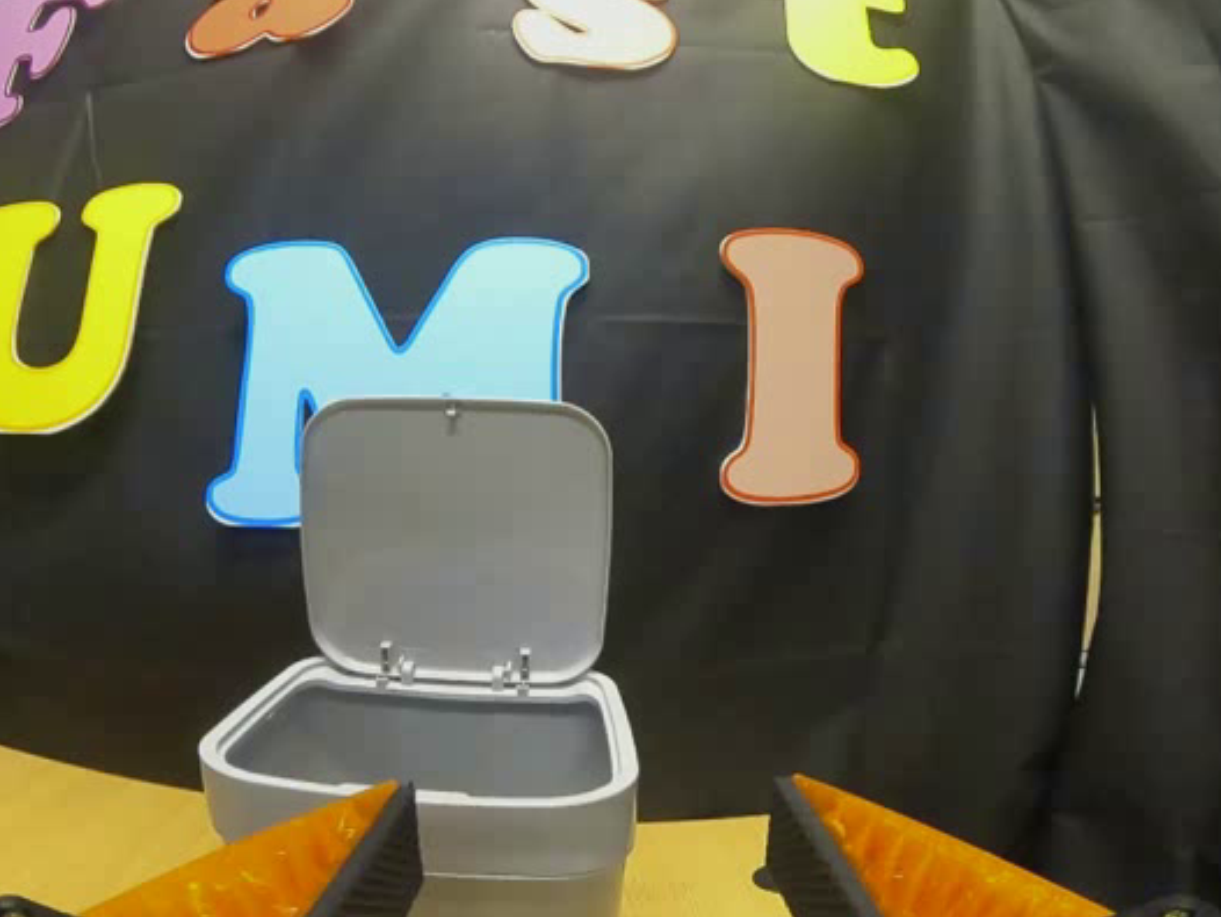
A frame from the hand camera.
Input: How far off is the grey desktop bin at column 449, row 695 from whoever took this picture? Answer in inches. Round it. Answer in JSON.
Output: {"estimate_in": 17}
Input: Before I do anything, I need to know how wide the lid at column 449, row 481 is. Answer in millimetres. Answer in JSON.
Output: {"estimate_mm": 188}
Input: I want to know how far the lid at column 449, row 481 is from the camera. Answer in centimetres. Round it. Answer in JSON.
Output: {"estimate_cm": 43}
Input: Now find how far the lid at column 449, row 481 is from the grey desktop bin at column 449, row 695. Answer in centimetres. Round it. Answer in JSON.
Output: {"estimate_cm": 15}
